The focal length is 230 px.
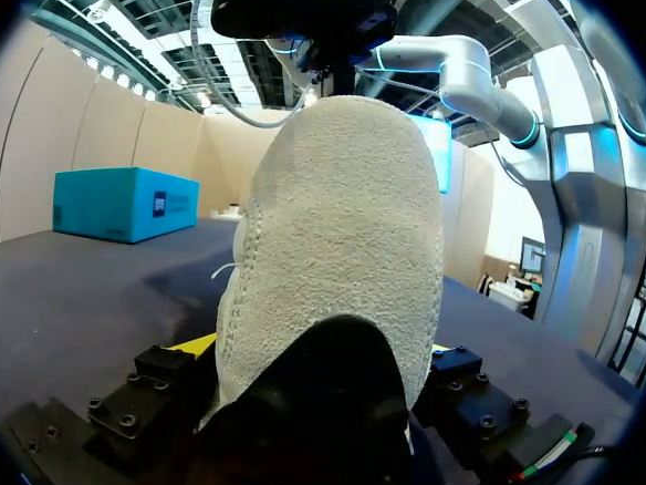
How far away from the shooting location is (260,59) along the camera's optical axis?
346.5 centimetres

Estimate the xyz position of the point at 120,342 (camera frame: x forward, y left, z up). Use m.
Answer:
(0.099, 0.133, -0.066)

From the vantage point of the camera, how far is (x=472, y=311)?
26.6 centimetres

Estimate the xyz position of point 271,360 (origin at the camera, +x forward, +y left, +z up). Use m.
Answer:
(0.053, 0.013, -0.030)

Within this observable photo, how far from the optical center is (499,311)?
0.891 ft

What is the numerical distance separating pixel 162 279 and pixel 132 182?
0.752ft

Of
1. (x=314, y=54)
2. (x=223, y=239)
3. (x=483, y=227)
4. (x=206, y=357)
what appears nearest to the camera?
(x=206, y=357)

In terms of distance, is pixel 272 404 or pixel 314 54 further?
pixel 314 54

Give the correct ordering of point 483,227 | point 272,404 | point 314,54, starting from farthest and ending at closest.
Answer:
point 483,227 → point 314,54 → point 272,404

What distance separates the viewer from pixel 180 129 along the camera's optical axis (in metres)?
2.036

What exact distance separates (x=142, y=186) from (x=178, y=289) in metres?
0.267

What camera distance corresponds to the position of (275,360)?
0.171ft

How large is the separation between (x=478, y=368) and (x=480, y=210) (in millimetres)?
3004

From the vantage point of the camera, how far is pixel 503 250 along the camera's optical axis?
87.82 inches

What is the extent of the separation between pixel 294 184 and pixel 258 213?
0.013 m

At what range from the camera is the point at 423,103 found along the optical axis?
3889 millimetres

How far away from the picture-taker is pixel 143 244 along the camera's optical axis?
0.338m

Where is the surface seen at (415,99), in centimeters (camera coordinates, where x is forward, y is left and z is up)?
(385.6, -191.5, 291.2)

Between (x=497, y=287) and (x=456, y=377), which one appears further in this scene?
(x=497, y=287)

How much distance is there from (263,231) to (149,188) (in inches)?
17.71

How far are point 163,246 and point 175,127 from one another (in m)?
2.460

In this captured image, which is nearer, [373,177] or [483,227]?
[373,177]

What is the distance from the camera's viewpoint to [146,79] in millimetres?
3043
